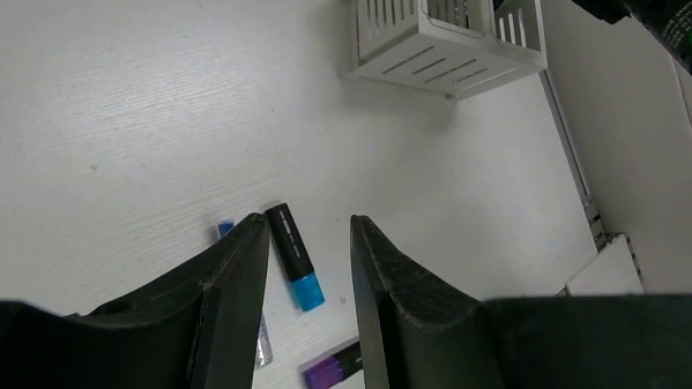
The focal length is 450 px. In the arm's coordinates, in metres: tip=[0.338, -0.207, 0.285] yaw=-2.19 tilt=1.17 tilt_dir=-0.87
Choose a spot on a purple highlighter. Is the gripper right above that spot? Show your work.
Purple highlighter: pixel (339, 366)
Spot straight below the gripper: (155, 252)
Error right in the image ≈ 0.176 m
Error up in the image ≈ -0.107 m
Image right, in the arm's axes = (cos(yaw), sin(yaw)) = (cos(-2.19), sin(-2.19)) = (-0.580, -0.814)
Image up, in the arm's axes = (-sin(yaw), cos(yaw)) = (0.814, -0.580)
Move = error right × image right + error up × image up = 0.176 × (-0.580, -0.814) + (-0.107) × (0.814, -0.580) = (-0.189, -0.081) m
Target = tip + move = (0.338, -0.207) + (-0.189, -0.081) = (0.149, -0.288) m
Length of the move = √((-0.189)² + (-0.081)²) = 0.206 m
Lined up (within 0.02 m)? 0.206 ≥ 0.02, so no
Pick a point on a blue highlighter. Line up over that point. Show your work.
Blue highlighter: pixel (292, 253)
Spot straight below the gripper: (155, 252)
Error right in the image ≈ 0.122 m
Error up in the image ≈ 0.001 m
Image right, in the arm's axes = (cos(yaw), sin(yaw)) = (cos(-2.19), sin(-2.19)) = (-0.580, -0.814)
Image up, in the arm's axes = (-sin(yaw), cos(yaw)) = (0.814, -0.580)
Move = error right × image right + error up × image up = 0.122 × (-0.580, -0.814) + 0.001 × (0.814, -0.580) = (-0.070, -0.100) m
Target = tip + move = (0.338, -0.207) + (-0.070, -0.100) = (0.268, -0.307) m
Length of the move = √((-0.070)² + (-0.100)²) = 0.122 m
Lined up before the move (within 0.02 m)? 0.122 ≥ 0.02, so no
